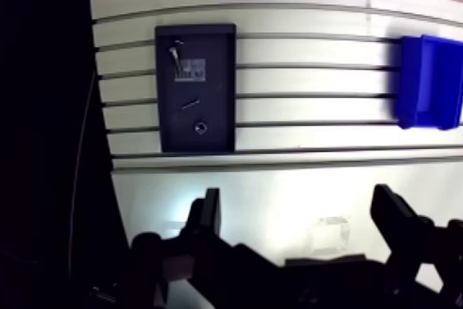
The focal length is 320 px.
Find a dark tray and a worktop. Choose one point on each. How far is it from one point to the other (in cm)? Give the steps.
Dark tray: at (219, 91), depth: about 50.6 cm
Worktop: at (306, 177), depth: about 56.2 cm
Offset across the image: about 20.9 cm
Depth offset = 56.2 - 50.6 = 5.6 cm
Straight-line distance = sqrt(offset across the image^2 + depth offset^2) = sqrt(20.9^2 + 5.6^2) = 21.6 cm
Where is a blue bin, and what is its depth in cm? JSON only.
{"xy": [432, 70], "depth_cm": 49.3}
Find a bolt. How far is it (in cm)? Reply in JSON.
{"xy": [176, 60], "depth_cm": 47.7}
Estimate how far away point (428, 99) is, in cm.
51.4
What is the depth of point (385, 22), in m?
0.463
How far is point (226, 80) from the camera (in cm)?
49.9
